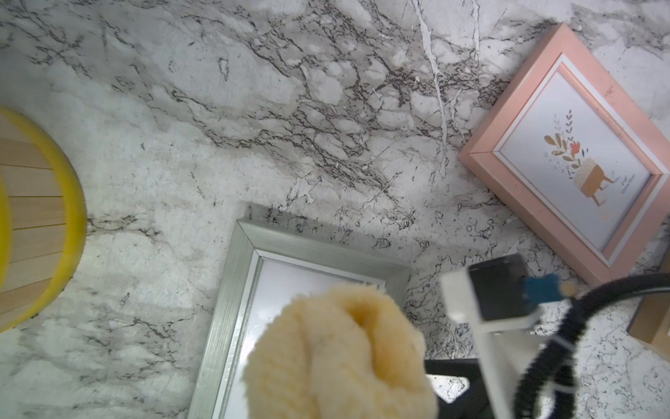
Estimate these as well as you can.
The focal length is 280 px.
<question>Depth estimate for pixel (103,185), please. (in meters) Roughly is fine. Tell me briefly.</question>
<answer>Pixel (103,185) sits 0.22 meters from the camera.</answer>
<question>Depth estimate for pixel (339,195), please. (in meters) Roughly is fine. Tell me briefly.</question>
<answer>Pixel (339,195) sits 0.24 meters from the camera.</answer>
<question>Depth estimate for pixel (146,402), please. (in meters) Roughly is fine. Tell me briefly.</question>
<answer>Pixel (146,402) sits 0.24 meters from the camera.</answer>
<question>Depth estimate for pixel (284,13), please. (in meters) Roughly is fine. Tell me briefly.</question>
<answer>Pixel (284,13) sits 0.22 meters from the camera.</answer>
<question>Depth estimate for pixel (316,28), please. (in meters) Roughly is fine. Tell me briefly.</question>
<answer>Pixel (316,28) sits 0.23 meters from the camera.</answer>
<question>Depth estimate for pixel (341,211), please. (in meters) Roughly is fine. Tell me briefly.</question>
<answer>Pixel (341,211) sits 0.24 meters from the camera.</answer>
